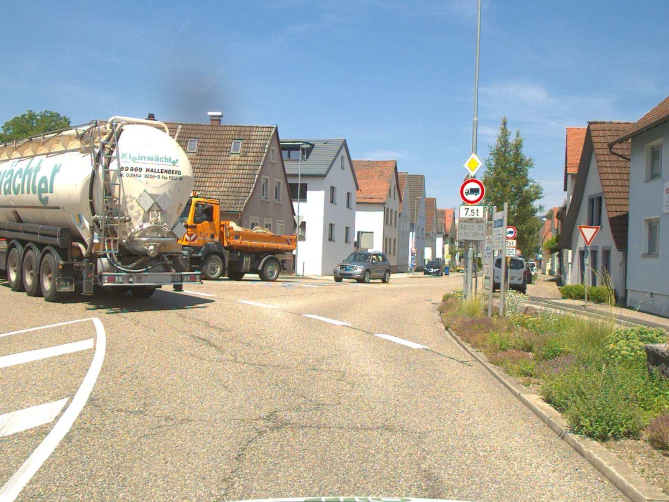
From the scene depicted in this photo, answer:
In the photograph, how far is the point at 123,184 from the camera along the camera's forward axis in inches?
518

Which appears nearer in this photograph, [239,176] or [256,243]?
[256,243]

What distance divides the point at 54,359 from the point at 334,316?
21.9 ft

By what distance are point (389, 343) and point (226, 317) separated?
402cm

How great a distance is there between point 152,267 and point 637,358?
9.93m

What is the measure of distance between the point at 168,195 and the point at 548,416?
9679 mm

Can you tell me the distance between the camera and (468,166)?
1641 centimetres

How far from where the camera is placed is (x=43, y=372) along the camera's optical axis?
774cm

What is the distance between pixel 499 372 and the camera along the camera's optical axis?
823 cm

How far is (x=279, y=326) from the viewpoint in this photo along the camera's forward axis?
1226 centimetres

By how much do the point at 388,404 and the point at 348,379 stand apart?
3.91ft

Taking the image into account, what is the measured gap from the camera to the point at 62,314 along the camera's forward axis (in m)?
13.1

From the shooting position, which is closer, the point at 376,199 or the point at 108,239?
the point at 108,239

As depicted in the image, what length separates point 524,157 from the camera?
3350cm

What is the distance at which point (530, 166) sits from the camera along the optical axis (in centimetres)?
3402

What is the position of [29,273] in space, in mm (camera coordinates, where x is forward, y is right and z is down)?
(16295, -7424, 517)

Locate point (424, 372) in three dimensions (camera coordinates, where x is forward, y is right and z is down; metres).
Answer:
(8.30, 1.10, 1.42)

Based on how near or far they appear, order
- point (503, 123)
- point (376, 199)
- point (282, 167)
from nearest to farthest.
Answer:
1. point (503, 123)
2. point (282, 167)
3. point (376, 199)

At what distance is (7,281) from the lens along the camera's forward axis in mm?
20040

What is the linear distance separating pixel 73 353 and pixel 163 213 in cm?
511

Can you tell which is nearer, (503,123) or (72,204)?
(72,204)

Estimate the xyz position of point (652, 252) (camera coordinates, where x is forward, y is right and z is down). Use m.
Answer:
(24.78, 11.55, 0.06)

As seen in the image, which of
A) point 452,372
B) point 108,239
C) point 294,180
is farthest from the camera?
point 294,180
